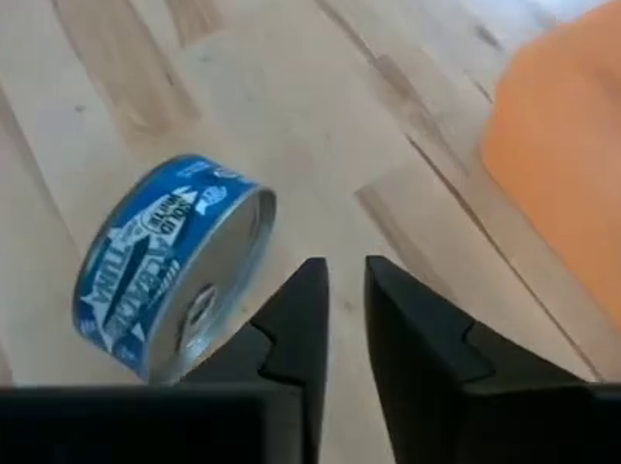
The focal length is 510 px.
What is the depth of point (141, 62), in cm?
28.5
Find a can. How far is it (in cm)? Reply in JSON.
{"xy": [174, 288], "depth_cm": 15.4}
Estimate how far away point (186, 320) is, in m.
0.184
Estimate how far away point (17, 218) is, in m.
0.246
